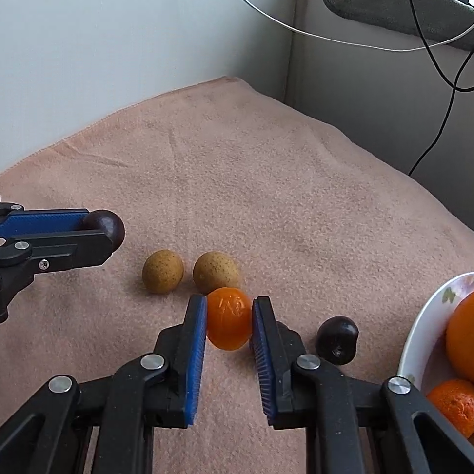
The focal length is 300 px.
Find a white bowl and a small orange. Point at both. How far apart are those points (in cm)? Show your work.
White bowl: at (425, 366), depth ≈ 13.1 cm
Small orange: at (227, 306), depth ≈ 12.5 cm
Difference across the image ≈ 12.3 cm
Depth difference = 13.1 − 12.5 = 0.6 cm
Distance = √(difference across the image² + depth difference²) = √(12.3² + 0.6²) = 12.3 cm
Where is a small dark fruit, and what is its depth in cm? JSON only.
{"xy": [336, 337], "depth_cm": 14.4}
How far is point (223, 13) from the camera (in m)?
0.308
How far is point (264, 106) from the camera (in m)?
0.329
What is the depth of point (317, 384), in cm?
6.9
